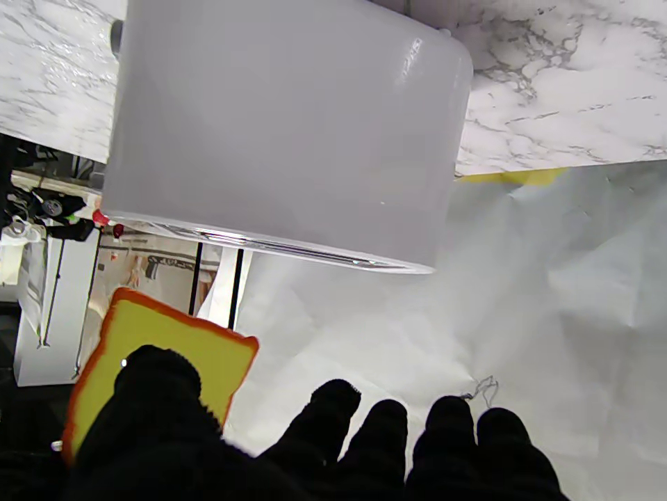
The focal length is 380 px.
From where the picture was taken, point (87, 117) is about 23.1 inches away.
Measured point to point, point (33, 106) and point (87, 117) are 2.8 inches apart.
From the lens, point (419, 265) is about 9.7 inches away.
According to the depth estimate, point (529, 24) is 9.6 inches from the camera.
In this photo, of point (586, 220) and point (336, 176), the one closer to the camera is point (336, 176).
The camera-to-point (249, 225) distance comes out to 8.4 inches.
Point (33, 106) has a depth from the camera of 22.5 inches.
